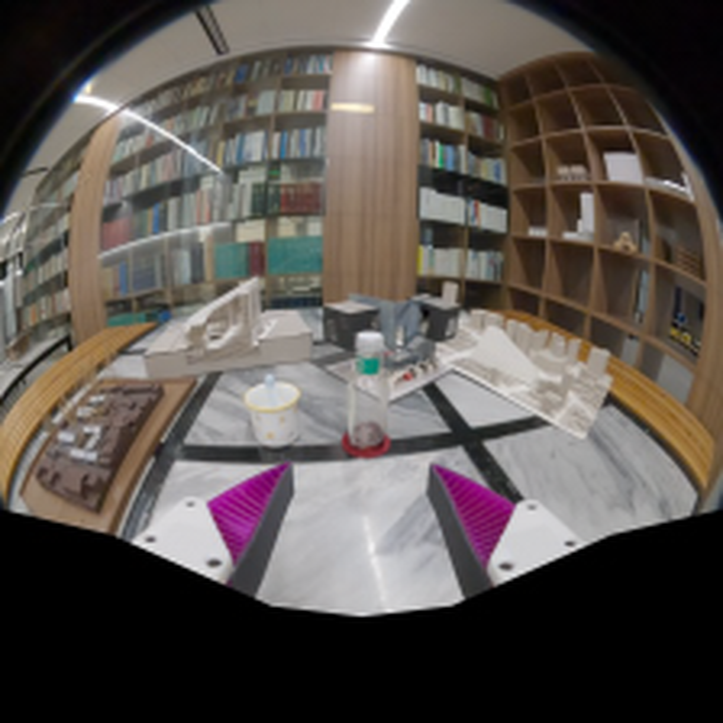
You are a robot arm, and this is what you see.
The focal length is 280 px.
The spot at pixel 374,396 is 12 centimeters above the work surface.
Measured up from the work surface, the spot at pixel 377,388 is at 14 centimeters.
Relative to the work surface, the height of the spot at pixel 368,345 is 20 centimeters.
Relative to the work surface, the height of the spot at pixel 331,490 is 0 centimeters.
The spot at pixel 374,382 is 15 centimeters above the work surface.
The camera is 34 centimeters above the work surface.
